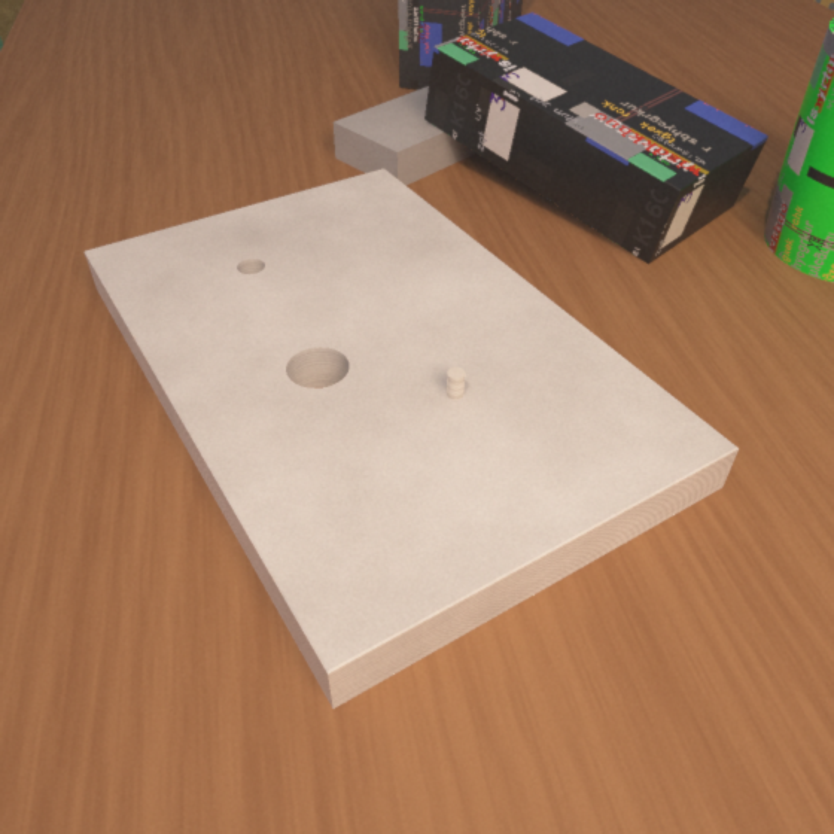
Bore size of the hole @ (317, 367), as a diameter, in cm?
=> 2.1 centimeters.
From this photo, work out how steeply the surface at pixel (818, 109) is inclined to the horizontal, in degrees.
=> 89°.
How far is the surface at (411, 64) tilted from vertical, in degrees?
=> 0°.
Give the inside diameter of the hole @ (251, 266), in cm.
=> 1.1 centimeters.
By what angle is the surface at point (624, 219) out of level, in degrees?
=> 90°.
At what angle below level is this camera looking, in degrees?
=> 44°.
